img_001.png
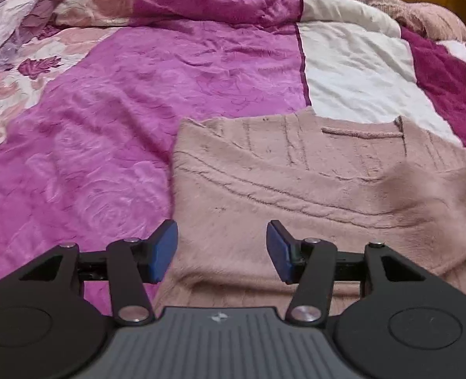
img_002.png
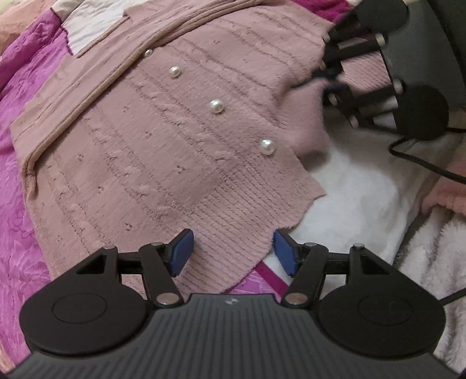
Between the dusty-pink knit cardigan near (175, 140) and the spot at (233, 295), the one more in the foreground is the spot at (233, 295).
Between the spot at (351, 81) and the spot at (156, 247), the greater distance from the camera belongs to the spot at (351, 81).
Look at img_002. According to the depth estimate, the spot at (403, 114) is 11.3 cm from the camera.
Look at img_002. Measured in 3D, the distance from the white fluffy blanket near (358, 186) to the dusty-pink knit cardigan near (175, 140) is 16.6 cm.
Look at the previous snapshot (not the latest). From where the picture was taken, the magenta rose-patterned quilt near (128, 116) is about 33.2 cm away.
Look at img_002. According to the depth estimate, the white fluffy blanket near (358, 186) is 16.5 cm from the camera.
